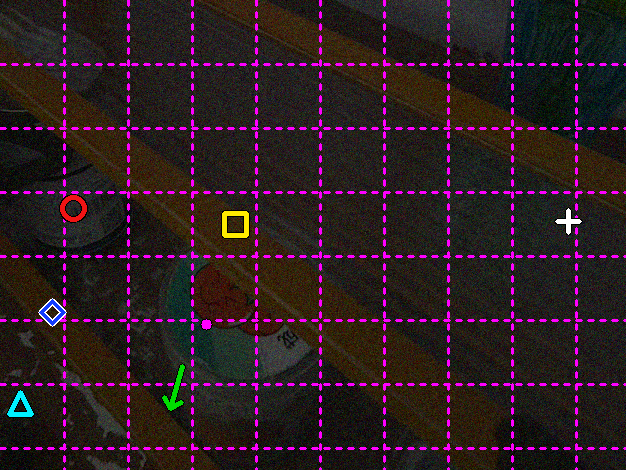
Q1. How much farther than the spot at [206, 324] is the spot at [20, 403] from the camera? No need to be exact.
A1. The spot at [20, 403] is 69 millimeters farther back.

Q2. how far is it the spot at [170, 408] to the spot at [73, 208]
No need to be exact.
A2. Just about 126 millimeters.

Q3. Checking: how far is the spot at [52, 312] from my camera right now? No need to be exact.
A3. It's roughly 304 millimeters from the lens.

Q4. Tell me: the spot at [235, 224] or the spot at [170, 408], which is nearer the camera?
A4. The spot at [235, 224] is the nearer one.

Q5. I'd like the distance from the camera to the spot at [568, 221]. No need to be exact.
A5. 211 millimeters, roughly.

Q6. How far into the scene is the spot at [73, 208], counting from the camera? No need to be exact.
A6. Roughly 298 millimeters.

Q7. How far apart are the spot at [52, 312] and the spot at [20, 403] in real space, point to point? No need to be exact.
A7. Roughly 50 millimeters.

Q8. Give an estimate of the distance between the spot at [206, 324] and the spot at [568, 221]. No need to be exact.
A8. About 153 millimeters.

